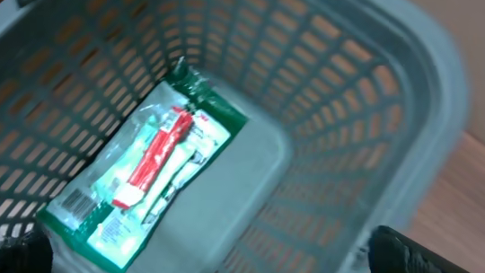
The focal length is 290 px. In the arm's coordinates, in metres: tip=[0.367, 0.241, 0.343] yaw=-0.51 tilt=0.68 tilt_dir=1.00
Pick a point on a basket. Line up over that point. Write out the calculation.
Basket: pixel (321, 54)
Spot straight below the gripper: (204, 217)
Offset right in the picture ≈ 0.105 m
Offset up in the picture ≈ 0.156 m
Picture right, in the arm's axes = (cos(yaw), sin(yaw)) = (cos(-0.51), sin(-0.51)) = (0.873, -0.488)
Picture up, in the arm's axes = (-sin(yaw), cos(yaw)) = (0.488, 0.873)
Move = offset right * picture right + offset up * picture up = 0.105 * (0.873, -0.488) + 0.156 * (0.488, 0.873) = (0.168, 0.085) m
New position = tip + move = (0.367, 0.241) + (0.168, 0.085) = (0.535, 0.326) m
Distance to move = sqrt(0.168^2 + 0.085^2) = 0.188 m
Lined up before moving (within 0.02 m)? 0.188 >= 0.02, so no
